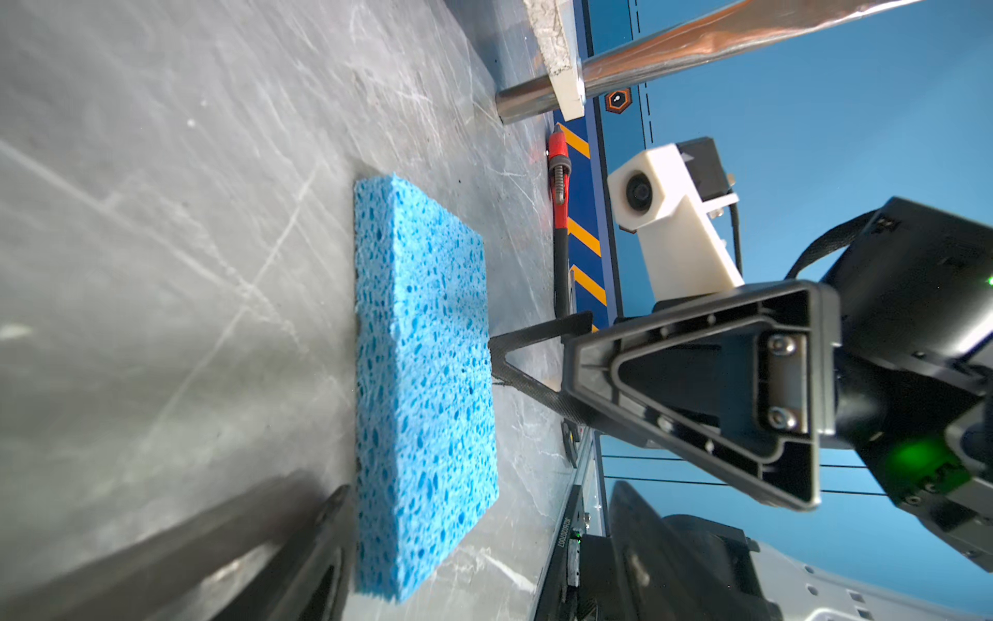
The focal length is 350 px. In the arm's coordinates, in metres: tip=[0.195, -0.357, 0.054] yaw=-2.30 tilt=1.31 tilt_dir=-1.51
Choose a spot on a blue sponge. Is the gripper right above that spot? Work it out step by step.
Blue sponge: pixel (425, 432)
Going straight down, the gripper lands at: (409, 495)
Error right in the image ≈ 0.007 m
Error up in the image ≈ 0.017 m
Image right, in the arm's axes = (cos(yaw), sin(yaw)) = (cos(-2.30), sin(-2.30)) = (-0.666, -0.746)
Image up, in the arm's axes = (-sin(yaw), cos(yaw)) = (0.746, -0.666)
Move = error right · image right + error up · image up = 0.007 · (-0.666, -0.746) + 0.017 · (0.746, -0.666) = (0.008, -0.017) m
Goal = tip + move = (0.195, -0.357) + (0.008, -0.017) = (0.203, -0.374) m
Distance to move = √(0.008² + (-0.017)²) = 0.019 m
Lined up (within 0.02 m)? 0.019 < 0.02, so yes
